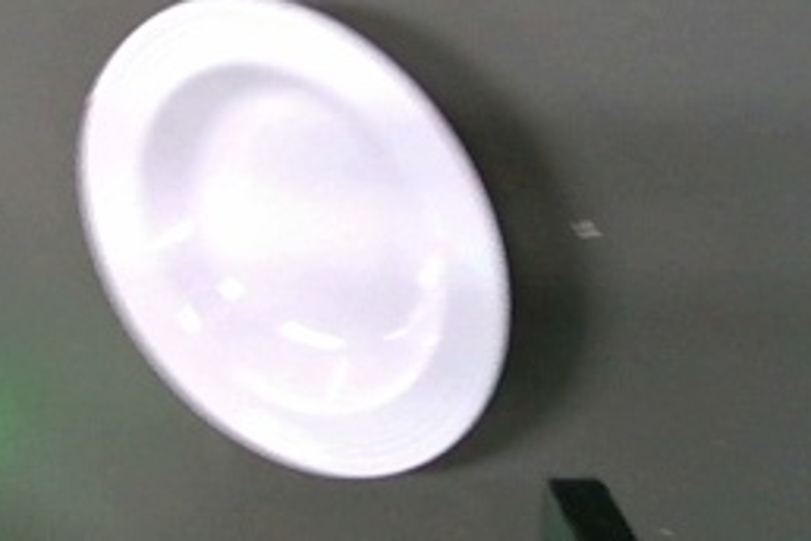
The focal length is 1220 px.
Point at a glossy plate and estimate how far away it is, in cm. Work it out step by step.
Location: (297, 234)
Edges: (178, 4), (411, 471)
Size in pixels = sqrt((411 - 178)**2 + (471 - 4)**2) = 522 px
Physical size ~ 21.8 cm
Depth = focal length * physical size / size in pixels = 1220 * 21.8 / 522 = 51.0 cm
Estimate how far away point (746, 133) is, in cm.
41.0
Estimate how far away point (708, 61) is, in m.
0.410
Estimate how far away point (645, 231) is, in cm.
44.5
